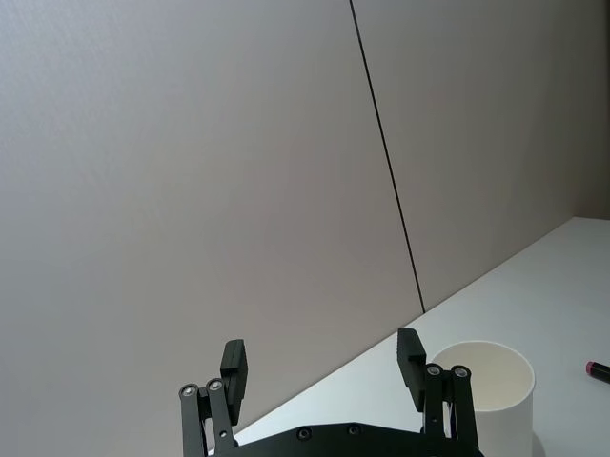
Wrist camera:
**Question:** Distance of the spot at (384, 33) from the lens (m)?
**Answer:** ~0.52 m.

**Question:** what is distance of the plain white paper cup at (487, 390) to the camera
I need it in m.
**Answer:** ~0.37 m.

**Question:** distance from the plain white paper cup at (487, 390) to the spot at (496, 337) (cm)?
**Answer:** ~18 cm.

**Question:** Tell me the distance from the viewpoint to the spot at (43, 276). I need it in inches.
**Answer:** ~15 in.

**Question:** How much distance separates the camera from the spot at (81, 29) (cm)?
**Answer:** ~36 cm.

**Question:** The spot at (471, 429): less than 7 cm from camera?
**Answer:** No.

